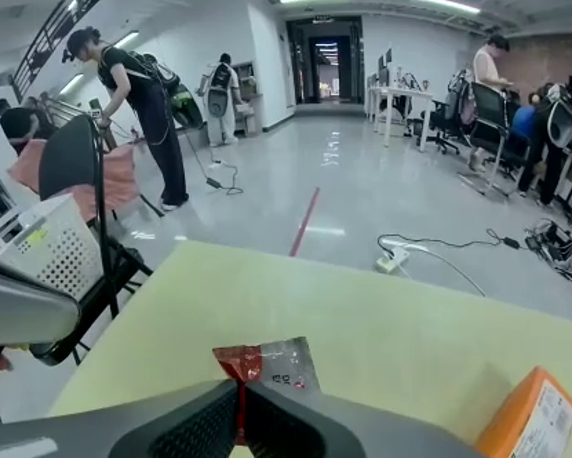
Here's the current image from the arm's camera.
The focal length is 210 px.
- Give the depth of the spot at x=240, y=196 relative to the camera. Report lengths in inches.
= 64.3
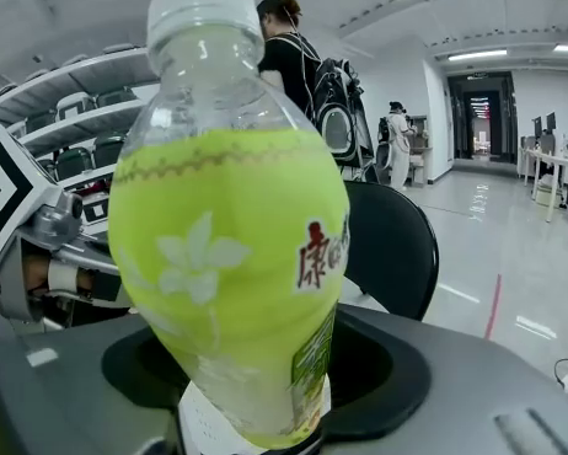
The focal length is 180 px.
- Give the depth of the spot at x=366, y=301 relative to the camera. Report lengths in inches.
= 40.8
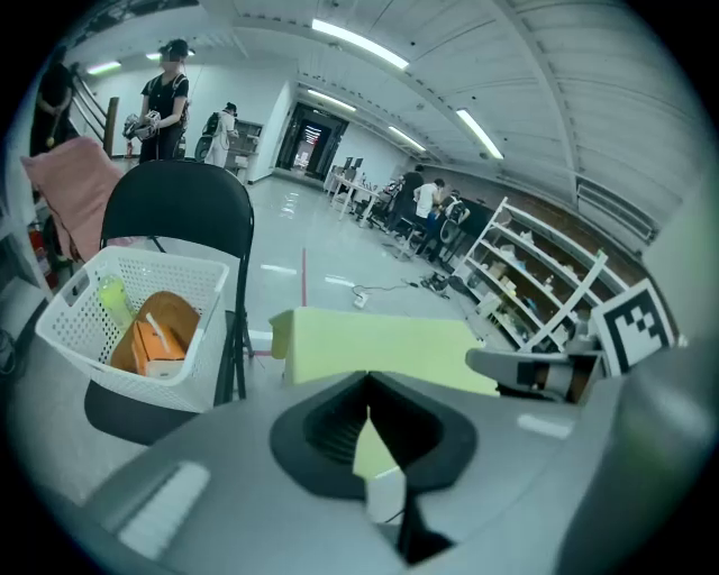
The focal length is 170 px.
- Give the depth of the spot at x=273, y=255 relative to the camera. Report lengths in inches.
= 55.6
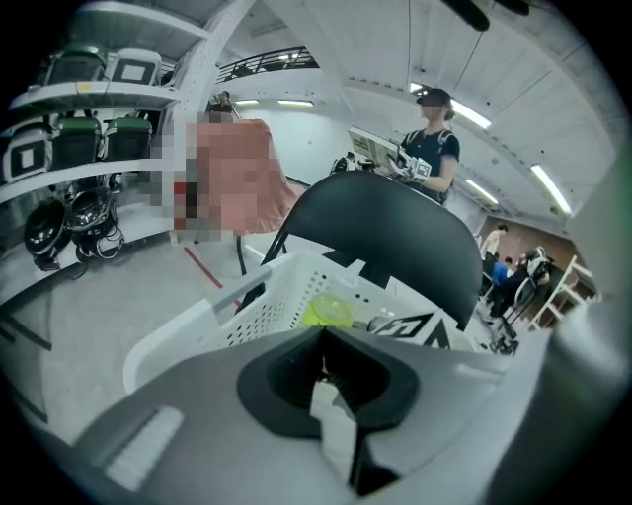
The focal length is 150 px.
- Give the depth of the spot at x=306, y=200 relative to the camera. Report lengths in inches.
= 11.0
